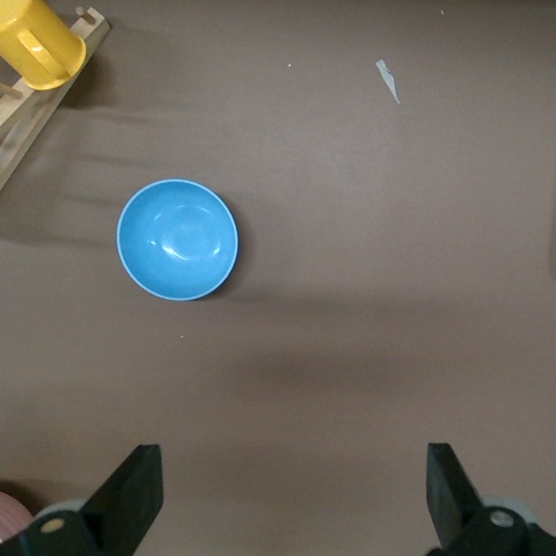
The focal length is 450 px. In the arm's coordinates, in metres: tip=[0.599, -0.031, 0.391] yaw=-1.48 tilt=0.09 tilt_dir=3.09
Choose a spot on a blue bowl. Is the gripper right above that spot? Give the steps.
Blue bowl: pixel (177, 236)
Spot straight below the gripper: (320, 277)
Error right in the image ≈ -0.168 m
Error up in the image ≈ 0.055 m
Image right, in the arm's axes = (cos(yaw), sin(yaw)) = (cos(-1.48), sin(-1.48)) = (0.091, -0.996)
Image up, in the arm's axes = (-sin(yaw), cos(yaw)) = (0.996, 0.091)
Move = error right · image right + error up · image up = -0.168 · (0.091, -0.996) + 0.055 · (0.996, 0.091) = (0.039, 0.172) m
Target = tip + move = (0.599, -0.031) + (0.039, 0.172) = (0.638, 0.141) m
Distance to move = √(0.039² + 0.172²) = 0.176 m
Lined up (within 0.02 m)? 0.176 ≥ 0.02, so no
